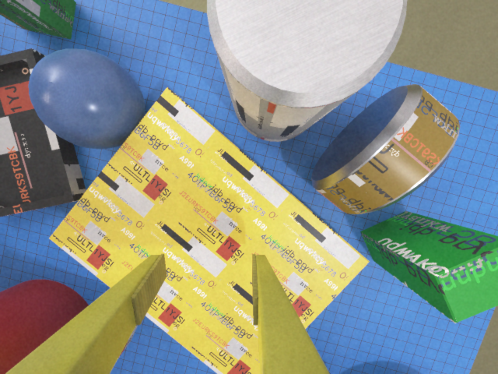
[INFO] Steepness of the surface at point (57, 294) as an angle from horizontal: 87°
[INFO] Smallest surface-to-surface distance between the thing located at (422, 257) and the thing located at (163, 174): 1.6 centimetres
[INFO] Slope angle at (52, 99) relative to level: 11°
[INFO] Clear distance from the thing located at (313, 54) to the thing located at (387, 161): 2.4 centimetres
